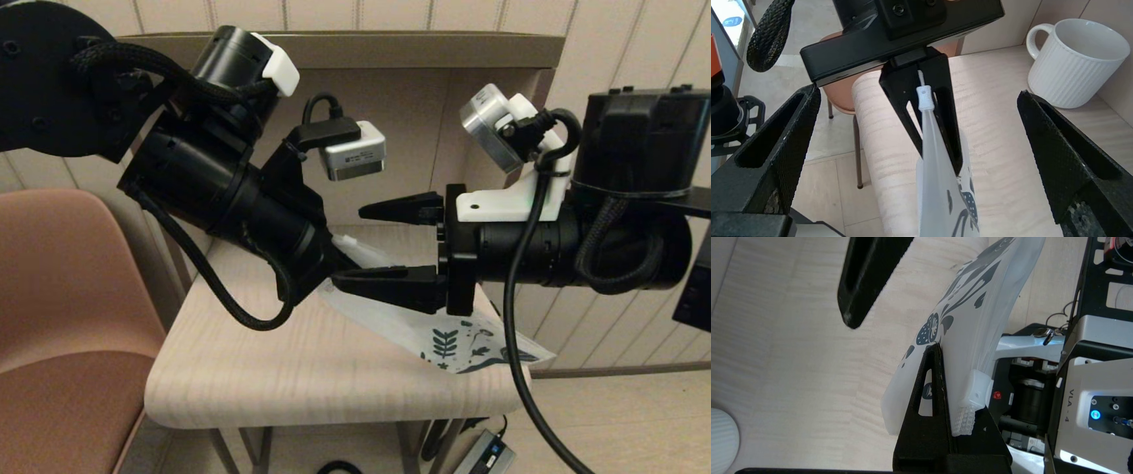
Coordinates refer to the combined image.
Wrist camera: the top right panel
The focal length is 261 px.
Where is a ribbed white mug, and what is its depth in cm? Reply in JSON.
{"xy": [1074, 62], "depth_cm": 31.4}
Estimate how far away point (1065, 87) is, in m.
0.33
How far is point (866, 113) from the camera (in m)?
0.38
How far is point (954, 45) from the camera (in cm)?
45.7
